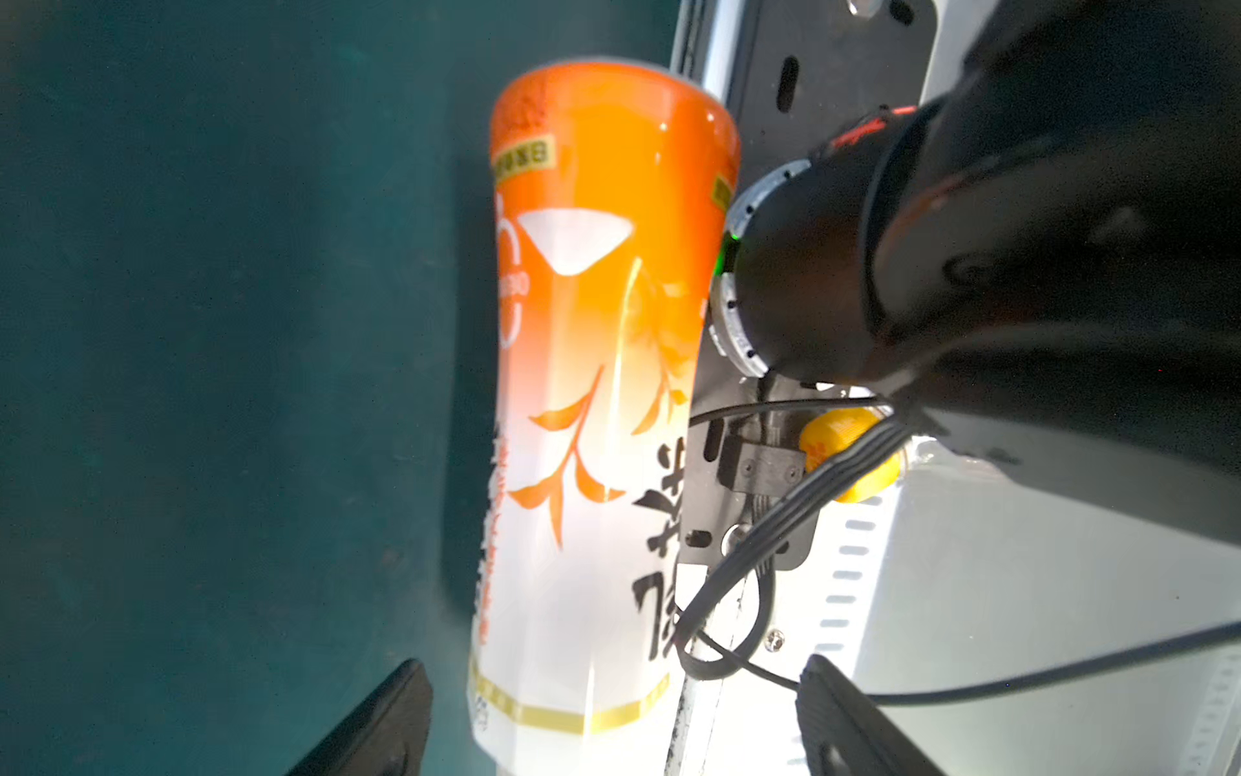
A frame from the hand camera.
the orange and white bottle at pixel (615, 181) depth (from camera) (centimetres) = 9.0
